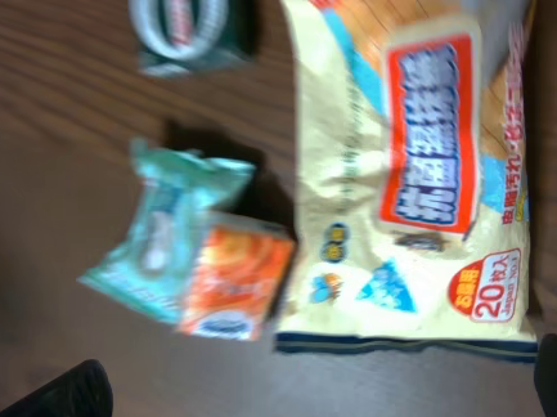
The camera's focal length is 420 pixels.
what's the forward distance to the cream packet near (417,193) from the fingertips along the approach axis
11.2cm.
How far to the side of the end effector does the cream packet near (417,193) lie?
That's 5.0cm right.
For alignment with the cream packet near (417,193), how much vertical motion in the tool frame does the gripper need?
Roughly 0.6cm up.
